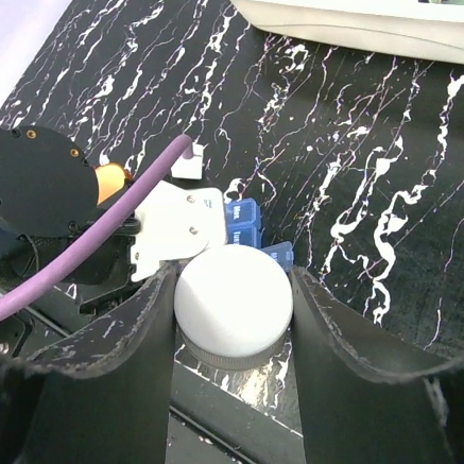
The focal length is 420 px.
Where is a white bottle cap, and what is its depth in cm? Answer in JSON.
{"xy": [234, 297], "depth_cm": 13.0}
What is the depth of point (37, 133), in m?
0.20
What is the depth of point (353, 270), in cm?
37.4
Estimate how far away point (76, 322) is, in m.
0.48
